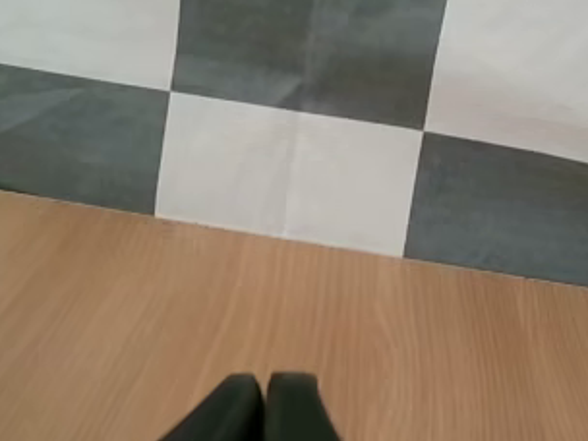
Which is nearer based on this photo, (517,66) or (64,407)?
(64,407)

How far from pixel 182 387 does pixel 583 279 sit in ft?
0.84

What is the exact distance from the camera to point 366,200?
1.508ft

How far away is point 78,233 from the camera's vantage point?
1.455 ft

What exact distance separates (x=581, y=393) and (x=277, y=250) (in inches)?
7.42

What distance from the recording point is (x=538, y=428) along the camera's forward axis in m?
0.34

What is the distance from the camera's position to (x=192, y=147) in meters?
0.46

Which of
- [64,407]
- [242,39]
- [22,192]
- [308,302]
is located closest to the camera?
[64,407]

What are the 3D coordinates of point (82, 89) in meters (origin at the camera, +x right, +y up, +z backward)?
(-0.127, 0.079, -0.461)

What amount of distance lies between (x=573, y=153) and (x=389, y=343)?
15.8cm

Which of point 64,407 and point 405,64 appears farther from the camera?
point 405,64

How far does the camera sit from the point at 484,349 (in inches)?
15.31

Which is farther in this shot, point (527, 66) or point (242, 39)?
point (242, 39)

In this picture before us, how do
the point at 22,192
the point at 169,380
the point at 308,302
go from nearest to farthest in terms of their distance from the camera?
the point at 169,380
the point at 308,302
the point at 22,192

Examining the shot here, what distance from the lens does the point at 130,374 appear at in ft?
1.13

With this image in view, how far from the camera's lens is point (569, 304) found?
43.5cm

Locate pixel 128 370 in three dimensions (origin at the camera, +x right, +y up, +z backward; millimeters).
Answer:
(-74, -68, -347)

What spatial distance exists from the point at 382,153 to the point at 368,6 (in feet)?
0.28

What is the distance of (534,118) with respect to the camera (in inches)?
16.67

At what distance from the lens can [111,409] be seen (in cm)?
32.6

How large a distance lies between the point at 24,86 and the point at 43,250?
0.352ft

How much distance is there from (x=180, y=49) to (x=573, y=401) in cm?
29.3

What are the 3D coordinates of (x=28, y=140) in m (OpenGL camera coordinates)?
(-0.162, 0.049, -0.470)
